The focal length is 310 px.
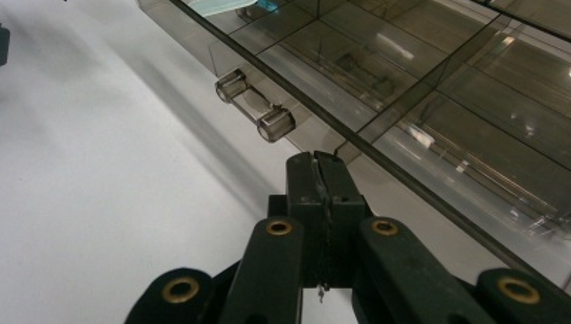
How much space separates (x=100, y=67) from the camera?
0.632 ft

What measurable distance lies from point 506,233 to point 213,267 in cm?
12.9

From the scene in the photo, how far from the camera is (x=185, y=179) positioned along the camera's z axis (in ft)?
0.49

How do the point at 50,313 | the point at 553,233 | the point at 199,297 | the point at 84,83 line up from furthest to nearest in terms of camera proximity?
the point at 84,83 > the point at 553,233 > the point at 50,313 > the point at 199,297

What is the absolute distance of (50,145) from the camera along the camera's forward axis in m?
0.16

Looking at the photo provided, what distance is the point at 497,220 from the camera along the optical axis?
0.460 feet

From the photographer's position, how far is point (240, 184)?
0.485ft

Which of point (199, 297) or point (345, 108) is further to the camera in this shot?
point (345, 108)

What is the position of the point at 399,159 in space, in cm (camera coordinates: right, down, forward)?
(5.8, -0.1, 15.7)

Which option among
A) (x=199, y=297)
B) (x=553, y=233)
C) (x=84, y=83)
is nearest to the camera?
(x=199, y=297)

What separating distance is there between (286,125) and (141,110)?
0.11 m

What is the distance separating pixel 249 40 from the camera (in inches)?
8.33

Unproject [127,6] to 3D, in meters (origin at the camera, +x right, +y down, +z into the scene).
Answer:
(-0.120, -0.118, 0.231)

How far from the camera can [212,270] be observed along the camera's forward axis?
0.12 metres

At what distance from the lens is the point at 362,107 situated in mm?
178

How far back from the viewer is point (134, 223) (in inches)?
5.33

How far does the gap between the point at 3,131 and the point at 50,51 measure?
2.65 inches

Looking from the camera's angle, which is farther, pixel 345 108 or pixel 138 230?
pixel 345 108

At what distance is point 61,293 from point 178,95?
0.364ft

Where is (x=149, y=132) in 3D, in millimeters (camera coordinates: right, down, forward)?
(-72, -16, 164)

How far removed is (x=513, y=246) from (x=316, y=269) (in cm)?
10.9

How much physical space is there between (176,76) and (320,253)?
156 mm

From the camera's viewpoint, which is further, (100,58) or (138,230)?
(100,58)
